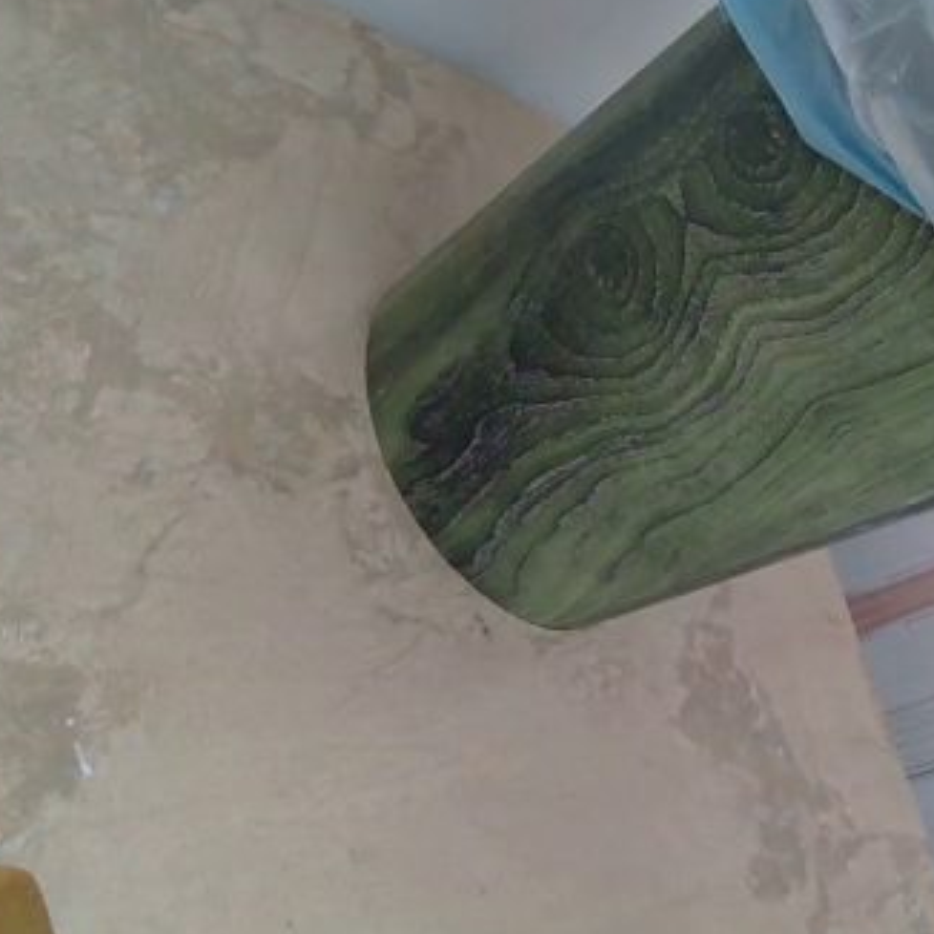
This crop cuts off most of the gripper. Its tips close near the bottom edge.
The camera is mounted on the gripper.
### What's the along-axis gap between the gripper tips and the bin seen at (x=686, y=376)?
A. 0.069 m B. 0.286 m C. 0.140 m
B. 0.286 m

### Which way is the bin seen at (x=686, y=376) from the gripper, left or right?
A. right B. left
A. right

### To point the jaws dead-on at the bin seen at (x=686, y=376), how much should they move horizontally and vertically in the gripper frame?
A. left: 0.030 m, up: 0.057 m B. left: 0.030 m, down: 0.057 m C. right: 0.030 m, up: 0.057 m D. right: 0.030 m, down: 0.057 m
D. right: 0.030 m, down: 0.057 m

